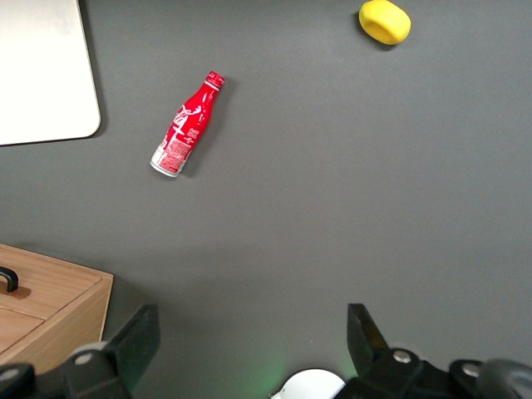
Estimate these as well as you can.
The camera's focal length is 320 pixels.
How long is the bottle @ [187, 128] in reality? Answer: about 19.3 centimetres
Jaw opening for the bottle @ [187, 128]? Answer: about 5.1 centimetres
